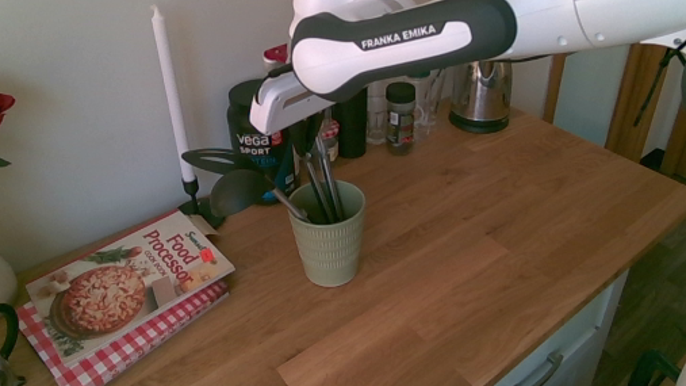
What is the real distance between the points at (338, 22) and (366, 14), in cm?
4.5
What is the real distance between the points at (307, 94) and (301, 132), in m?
0.08
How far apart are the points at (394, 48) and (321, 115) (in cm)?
32.4
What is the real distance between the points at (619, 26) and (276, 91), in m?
0.42
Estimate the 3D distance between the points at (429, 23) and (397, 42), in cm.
3.9
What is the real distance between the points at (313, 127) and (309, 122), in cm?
2.0
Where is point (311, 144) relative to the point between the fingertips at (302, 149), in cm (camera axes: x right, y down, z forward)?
1.6, -0.9, -1.2
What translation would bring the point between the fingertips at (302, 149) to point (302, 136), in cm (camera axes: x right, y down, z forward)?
0.4, -2.3, -4.7
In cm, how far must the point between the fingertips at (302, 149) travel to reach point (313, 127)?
5.6
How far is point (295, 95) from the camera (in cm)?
74.1
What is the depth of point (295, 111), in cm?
75.9
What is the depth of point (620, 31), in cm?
44.4
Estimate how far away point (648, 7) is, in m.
0.42
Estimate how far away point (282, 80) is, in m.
0.72
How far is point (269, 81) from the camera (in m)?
0.70
